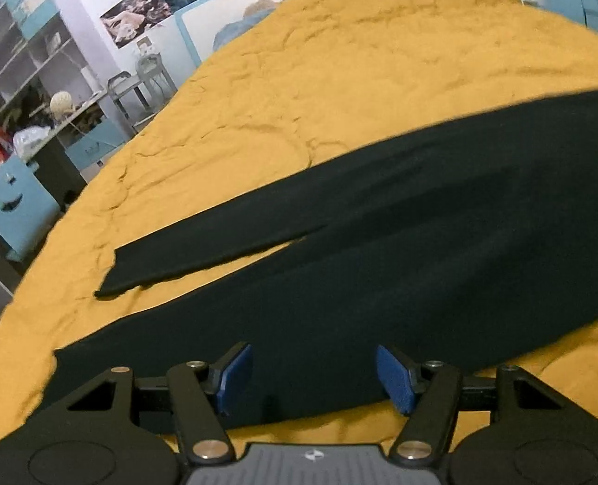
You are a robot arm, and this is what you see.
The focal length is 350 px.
What is the distance between the spot at <106, 326> and the spot at <396, 422>, measured point to point, in cm?
Answer: ~27.6 cm
For this image, determine the depth of the spot at <130, 154>. (in cm)
Answer: ~70.8 cm
Can you tell how far the spot at <106, 326> is from the camera, in cm?
Answer: ~29.2 cm
How far is the spot at <396, 422> from where the picture was taken, in cm?
Answer: ~14.8 cm
i need the depth for the spot at <172, 30>
(in cm)
Answer: ~167.8 cm
Determine whether the spot at <322, 364> is positioned at a distance of less than 40 cm from the camera. Reply YES or NO.
Answer: YES
